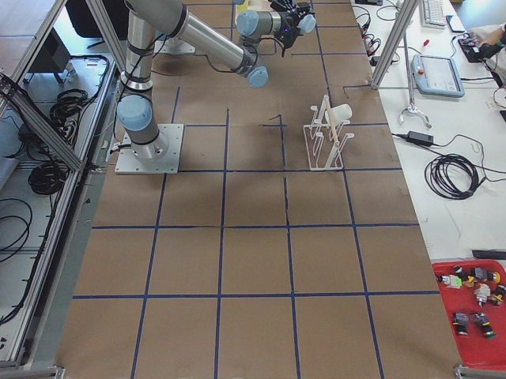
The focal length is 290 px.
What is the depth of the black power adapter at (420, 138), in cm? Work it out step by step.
Real span ≈ 11.8 cm
Edges: (407, 135), (433, 141)
Apparent span = sqrt((433 - 407)^2 + (141 - 135)^2) = 27 px
Distance = focal length * real span / apparent span = 290 * 11.8 / 27 = 126.7 cm
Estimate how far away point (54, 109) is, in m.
2.199
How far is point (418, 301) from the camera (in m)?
0.929
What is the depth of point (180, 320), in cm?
91.1
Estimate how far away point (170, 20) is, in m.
0.775
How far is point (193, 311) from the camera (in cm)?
92.4
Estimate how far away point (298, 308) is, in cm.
92.4
